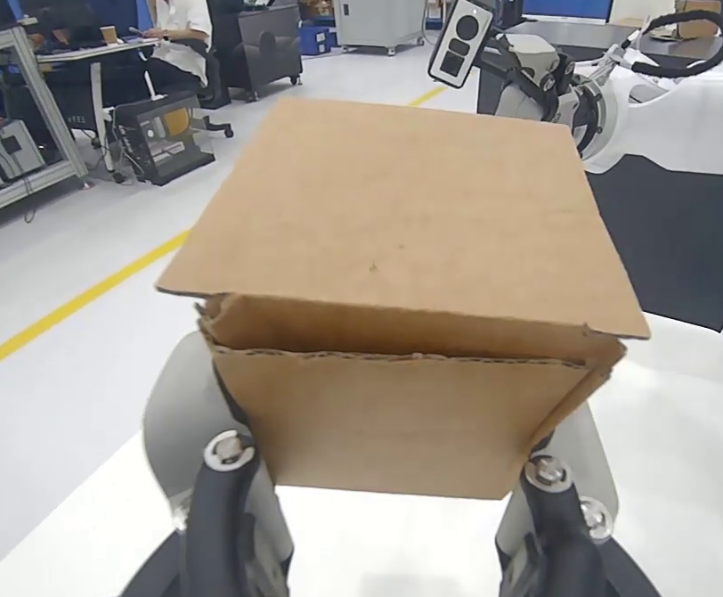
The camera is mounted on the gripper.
The carton seen at <406, 282> has a depth from the camera of 7.6 centimeters.
Pixel <212, 216> has a depth from the camera of 9.1 centimeters.
Pixel <61, 237> has a depth from the camera of 238.4 centimeters.
Pixel <170, 211> has a depth from the camera of 252.5 centimeters.
Pixel <166, 12> has a depth from the camera of 307.0 centimeters.
Pixel <628, 362> has a depth from the camera of 49.7 centimeters.
The camera depth at pixel <653, 103> is 35.6 centimeters.
By my estimate, pixel <109, 482> is 43.6 centimeters from the camera.
